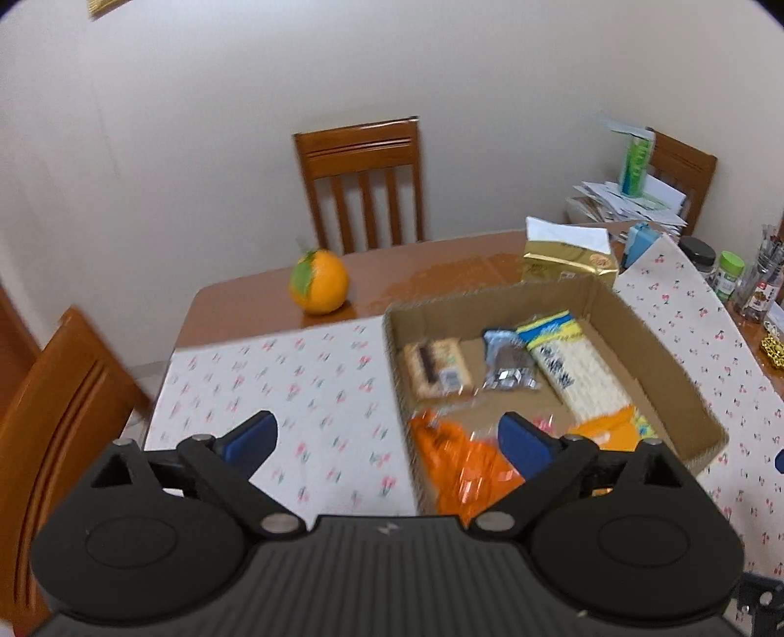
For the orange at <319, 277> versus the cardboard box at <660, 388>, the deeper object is the orange.
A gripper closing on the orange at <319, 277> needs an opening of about 8 cm.
